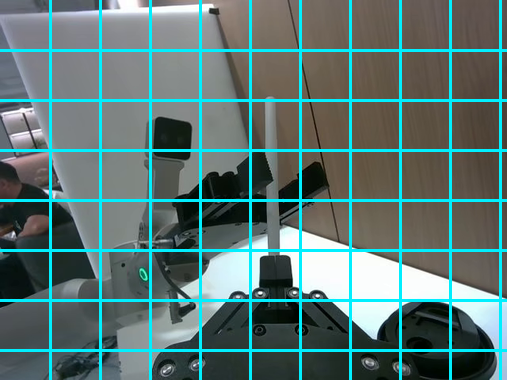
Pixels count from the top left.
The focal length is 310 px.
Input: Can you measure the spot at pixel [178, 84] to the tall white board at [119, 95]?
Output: Approximately 160 millimetres
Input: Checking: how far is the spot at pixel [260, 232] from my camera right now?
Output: Approximately 248 millimetres
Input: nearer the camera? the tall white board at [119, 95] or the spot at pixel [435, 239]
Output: The spot at pixel [435, 239]
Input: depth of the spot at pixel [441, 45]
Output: Approximately 399 millimetres
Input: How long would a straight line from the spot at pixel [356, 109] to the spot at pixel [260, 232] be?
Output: Approximately 403 millimetres
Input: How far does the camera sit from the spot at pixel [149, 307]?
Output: Approximately 329 millimetres
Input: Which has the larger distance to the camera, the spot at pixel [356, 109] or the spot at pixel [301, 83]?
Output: The spot at pixel [301, 83]
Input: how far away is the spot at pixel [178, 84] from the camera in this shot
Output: Approximately 865 millimetres
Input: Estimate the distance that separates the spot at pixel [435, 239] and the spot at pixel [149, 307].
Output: Approximately 442 millimetres
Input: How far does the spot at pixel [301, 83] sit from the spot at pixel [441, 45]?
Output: Approximately 310 millimetres
